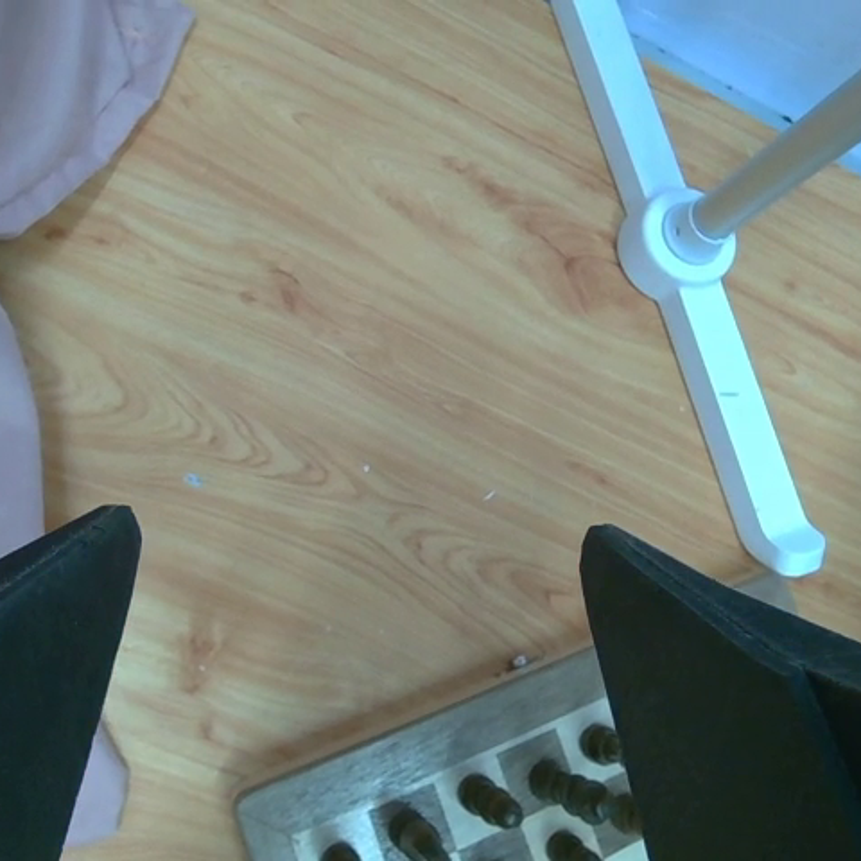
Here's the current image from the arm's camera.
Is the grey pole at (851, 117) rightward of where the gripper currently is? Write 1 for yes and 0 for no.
1
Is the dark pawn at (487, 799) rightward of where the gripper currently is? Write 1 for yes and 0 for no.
1
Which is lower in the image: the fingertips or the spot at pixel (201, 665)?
the spot at pixel (201, 665)
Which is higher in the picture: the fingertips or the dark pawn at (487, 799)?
the fingertips
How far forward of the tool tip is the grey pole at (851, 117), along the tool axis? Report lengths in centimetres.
21.5cm
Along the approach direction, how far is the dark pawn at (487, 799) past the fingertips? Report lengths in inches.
0.3in
